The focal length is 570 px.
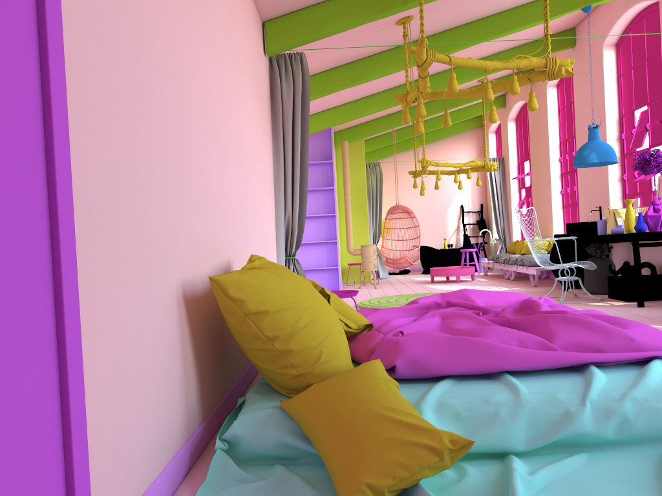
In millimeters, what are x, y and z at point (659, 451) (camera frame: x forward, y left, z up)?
(2183, -1251, -749)

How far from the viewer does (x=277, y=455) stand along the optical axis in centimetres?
224

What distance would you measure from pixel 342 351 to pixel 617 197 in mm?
7194

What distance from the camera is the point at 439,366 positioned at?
250 cm

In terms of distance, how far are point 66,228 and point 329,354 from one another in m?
1.31

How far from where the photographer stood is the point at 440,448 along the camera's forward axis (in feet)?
6.05

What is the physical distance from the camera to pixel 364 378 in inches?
86.0

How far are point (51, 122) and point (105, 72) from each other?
0.39m

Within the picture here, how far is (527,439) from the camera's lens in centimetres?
219

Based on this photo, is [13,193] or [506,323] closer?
[13,193]

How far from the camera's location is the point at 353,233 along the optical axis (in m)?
12.3

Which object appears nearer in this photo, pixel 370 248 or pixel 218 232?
pixel 218 232

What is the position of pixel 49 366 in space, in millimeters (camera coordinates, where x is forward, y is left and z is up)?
(1305, 641, -255)

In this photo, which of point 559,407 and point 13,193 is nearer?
point 13,193

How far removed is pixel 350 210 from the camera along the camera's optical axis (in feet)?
35.6

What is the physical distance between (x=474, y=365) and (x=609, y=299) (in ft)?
17.8

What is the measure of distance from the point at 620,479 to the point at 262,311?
4.68 feet

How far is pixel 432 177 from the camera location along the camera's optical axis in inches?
609

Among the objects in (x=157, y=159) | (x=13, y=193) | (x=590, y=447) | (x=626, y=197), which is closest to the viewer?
(x=13, y=193)

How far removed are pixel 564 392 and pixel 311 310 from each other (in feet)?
3.58

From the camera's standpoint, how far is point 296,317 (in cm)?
242

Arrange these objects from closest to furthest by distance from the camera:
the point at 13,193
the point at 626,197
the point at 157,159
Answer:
1. the point at 13,193
2. the point at 157,159
3. the point at 626,197

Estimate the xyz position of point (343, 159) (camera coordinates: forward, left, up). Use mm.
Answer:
(10840, -238, 1806)
